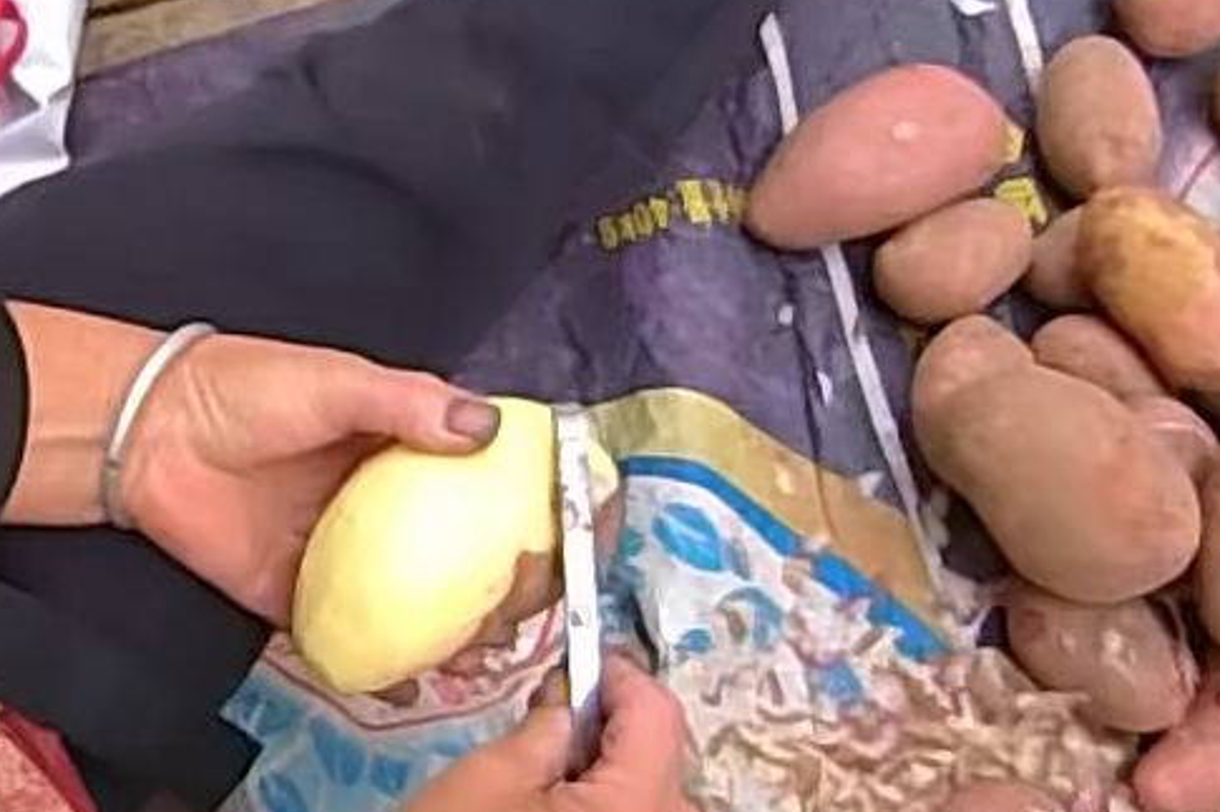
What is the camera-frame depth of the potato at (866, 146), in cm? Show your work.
Edge pixels: (744, 220), (1000, 104)
True size across the view ≈ 14.9 cm
Apparent size = √((1000 − 744)² + (220 − 104)²) = 281 px
Focal length ≈ 1600 px
Depth = focal length × true size / apparent size = 1600 × 14.9 / 281 = 84.8 cm
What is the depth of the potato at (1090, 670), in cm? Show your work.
Edge pixels: (1014, 662), (1193, 662)
True size across the view ≈ 8.8 cm
Apparent size = 1193 − 1014 = 179 px
Depth = focal length × true size / apparent size = 1600 × 8.8 / 179 = 78.7 cm
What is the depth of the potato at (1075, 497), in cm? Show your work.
Edge pixels: (977, 375), (1156, 595)
True size across the view ≈ 13.5 cm
Apparent size = √((1156 − 977)² + (595 − 375)²) = 284 px
Depth = focal length × true size / apparent size = 1600 × 13.5 / 284 = 76.1 cm
